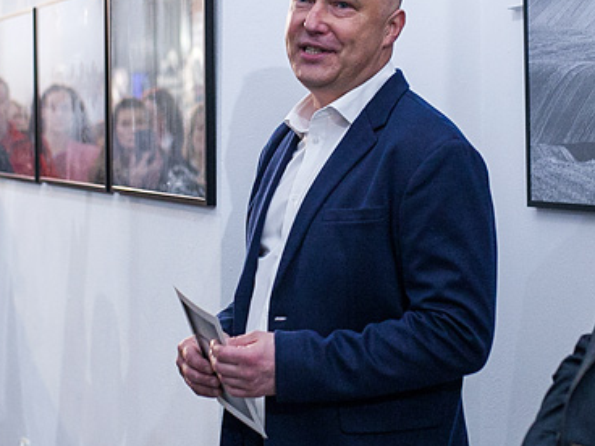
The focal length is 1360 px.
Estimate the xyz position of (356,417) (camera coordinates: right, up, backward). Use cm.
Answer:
(10, -32, -226)

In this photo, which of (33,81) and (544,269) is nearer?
(544,269)

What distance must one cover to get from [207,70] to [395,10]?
66 centimetres

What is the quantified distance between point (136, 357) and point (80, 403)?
55 cm

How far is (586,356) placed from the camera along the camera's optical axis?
1756 millimetres

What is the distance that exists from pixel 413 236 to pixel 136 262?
1427 mm

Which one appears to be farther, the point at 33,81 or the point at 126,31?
the point at 33,81

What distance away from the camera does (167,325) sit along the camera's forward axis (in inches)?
129

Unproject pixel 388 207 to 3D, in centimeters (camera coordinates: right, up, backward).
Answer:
(15, 3, -223)

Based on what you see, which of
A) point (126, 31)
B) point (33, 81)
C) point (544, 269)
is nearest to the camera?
point (544, 269)

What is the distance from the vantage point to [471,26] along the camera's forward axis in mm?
3113

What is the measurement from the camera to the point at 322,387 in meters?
2.19

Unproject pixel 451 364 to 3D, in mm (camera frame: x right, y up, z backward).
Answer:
(247, -226, -2180)

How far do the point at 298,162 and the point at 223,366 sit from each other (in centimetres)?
42

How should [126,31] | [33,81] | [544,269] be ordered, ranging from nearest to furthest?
[544,269] → [126,31] → [33,81]

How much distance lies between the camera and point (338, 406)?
7.44ft

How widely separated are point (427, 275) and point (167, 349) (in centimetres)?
123

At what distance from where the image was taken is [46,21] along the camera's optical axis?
4168mm

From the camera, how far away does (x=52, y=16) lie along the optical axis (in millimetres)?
4109

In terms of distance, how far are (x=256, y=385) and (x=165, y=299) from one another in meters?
1.10

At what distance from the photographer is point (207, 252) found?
9.81ft

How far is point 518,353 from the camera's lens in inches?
119
